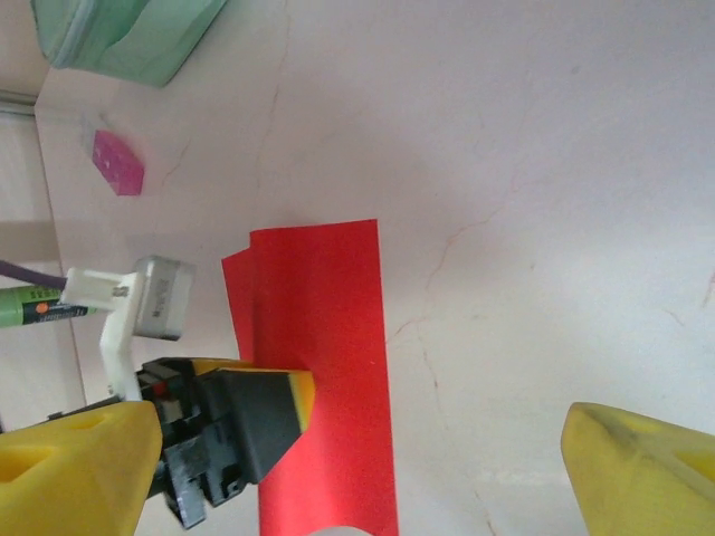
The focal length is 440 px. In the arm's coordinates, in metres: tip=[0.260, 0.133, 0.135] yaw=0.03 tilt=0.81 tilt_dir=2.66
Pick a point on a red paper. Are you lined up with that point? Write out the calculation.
Red paper: at (304, 287)
Going straight down, the gripper lands at: (559, 325)
Error right in the picture ≈ -0.164 m
Error up in the picture ≈ -0.001 m
Picture right, in the arm's axes = (cos(yaw), sin(yaw)) = (cos(0.03), sin(0.03)) = (1.000, 0.030)
Picture up, in the arm's axes = (-sin(yaw), cos(yaw)) = (-0.030, 1.000)
Move = error right × picture right + error up × picture up = -0.164 × (1.000, 0.030) + (-0.001) × (-0.030, 1.000) = (-0.164, -0.006) m
New position = tip + move = (0.260, 0.133) + (-0.164, -0.006) = (0.096, 0.127) m
Length of the move = √((-0.164)² + (-0.006)²) = 0.164 m
Lined up (within 0.02 m)? 0.164 ≥ 0.02, so no
